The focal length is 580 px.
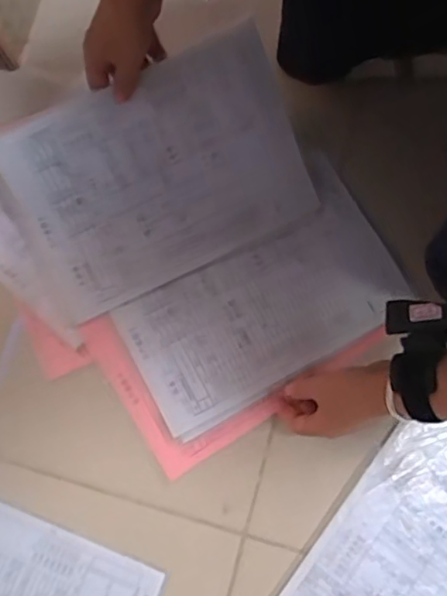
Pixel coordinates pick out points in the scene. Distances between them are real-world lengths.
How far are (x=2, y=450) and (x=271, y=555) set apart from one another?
29.1cm

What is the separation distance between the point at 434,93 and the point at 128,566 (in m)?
0.598

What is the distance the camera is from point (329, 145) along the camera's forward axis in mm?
656

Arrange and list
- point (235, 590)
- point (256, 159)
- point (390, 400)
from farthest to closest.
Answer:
point (256, 159), point (235, 590), point (390, 400)

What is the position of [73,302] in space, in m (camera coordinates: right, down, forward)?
(-0.158, 0.005, 0.606)

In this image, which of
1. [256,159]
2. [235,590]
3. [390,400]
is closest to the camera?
[390,400]

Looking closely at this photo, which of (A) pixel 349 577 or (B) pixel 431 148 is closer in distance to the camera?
(A) pixel 349 577

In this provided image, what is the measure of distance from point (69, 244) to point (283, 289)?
0.770ft

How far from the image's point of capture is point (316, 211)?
0.646 metres

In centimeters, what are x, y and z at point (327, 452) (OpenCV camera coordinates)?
(10.5, 15.7, 59.1)

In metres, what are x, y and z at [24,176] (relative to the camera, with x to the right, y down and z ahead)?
(-0.206, -0.126, 0.594)

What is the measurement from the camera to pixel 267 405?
600 millimetres

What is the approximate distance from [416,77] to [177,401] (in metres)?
0.439

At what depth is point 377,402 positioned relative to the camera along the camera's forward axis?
0.480 m

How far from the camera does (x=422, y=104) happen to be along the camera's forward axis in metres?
0.657

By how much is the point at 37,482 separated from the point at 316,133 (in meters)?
0.478

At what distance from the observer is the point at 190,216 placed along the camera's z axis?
0.626m

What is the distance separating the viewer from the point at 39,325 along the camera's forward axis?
61.5 centimetres

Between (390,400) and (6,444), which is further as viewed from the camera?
(6,444)

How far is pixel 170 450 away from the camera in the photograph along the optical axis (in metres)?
0.593

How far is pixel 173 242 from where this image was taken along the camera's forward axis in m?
0.623

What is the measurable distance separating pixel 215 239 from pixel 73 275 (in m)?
0.156

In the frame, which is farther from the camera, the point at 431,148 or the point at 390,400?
the point at 431,148
